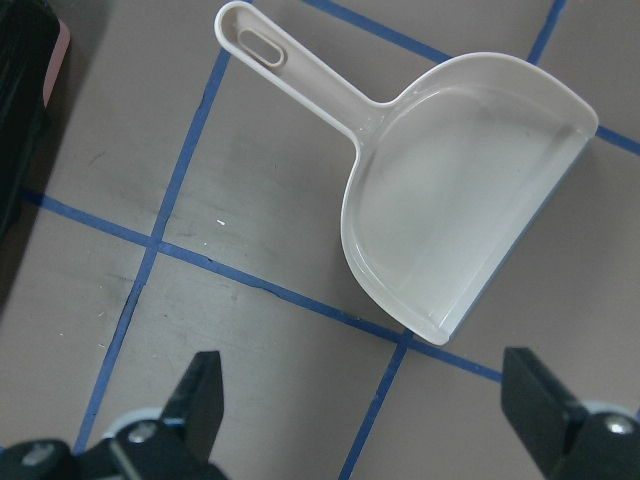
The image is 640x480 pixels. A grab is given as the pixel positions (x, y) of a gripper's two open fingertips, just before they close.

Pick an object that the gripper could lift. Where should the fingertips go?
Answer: [[377, 315], [400, 289]]

